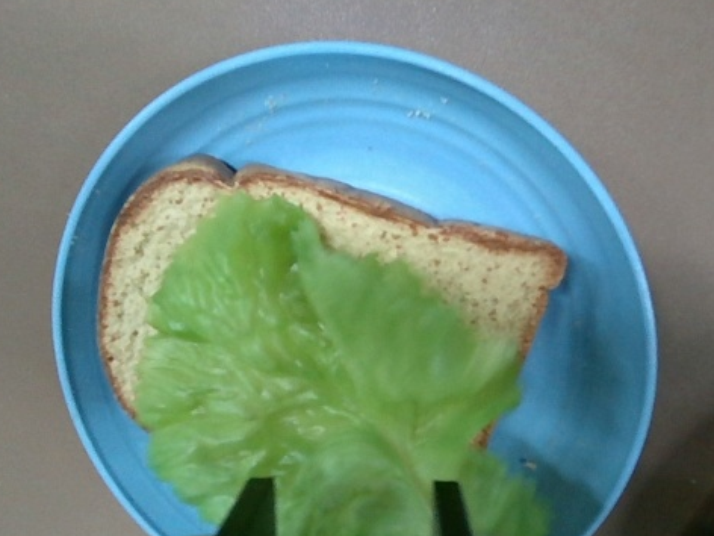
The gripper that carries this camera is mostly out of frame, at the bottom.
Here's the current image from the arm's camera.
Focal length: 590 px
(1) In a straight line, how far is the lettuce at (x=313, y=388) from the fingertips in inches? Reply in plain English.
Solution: 1.5 inches in a straight line.
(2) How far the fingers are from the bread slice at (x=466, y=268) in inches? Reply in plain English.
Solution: That's about 3.1 inches.
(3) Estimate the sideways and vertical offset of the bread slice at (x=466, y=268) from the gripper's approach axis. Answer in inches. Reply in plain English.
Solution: It's 1.3 inches right and 2.7 inches up in the gripper's frame.
